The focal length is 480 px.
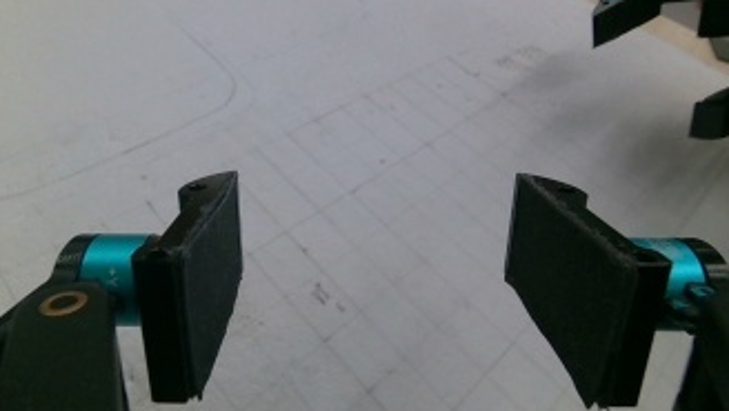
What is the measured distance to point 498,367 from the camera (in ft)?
0.643

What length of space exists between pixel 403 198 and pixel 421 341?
0.073m

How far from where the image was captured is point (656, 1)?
28.2cm

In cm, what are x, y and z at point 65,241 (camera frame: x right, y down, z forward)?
(-11.9, 1.4, 18.3)

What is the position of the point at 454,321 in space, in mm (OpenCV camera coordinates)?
(37, 48, 205)

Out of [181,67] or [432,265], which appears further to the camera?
[181,67]

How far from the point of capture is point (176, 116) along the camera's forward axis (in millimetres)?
239

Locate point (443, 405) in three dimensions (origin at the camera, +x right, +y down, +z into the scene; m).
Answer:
(0.028, 0.073, 0.181)

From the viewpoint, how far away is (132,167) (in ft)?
0.700

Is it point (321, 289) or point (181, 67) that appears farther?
point (181, 67)

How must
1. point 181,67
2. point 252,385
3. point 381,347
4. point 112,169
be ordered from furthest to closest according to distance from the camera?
point 181,67 > point 112,169 > point 381,347 > point 252,385

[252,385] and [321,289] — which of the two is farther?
[321,289]

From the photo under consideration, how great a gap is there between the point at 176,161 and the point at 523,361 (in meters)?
0.175

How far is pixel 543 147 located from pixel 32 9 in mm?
317

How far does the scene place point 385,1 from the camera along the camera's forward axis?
366 mm

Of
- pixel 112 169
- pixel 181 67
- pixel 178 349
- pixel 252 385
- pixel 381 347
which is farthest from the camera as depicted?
pixel 181 67

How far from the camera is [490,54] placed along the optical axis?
35.0 cm

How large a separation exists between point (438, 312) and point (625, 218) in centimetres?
13.2

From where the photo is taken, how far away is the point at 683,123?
34.5 centimetres

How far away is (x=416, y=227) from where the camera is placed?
0.231 m

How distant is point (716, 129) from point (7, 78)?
394 mm

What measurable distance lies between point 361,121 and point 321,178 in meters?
0.052

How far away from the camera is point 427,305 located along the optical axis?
206 millimetres
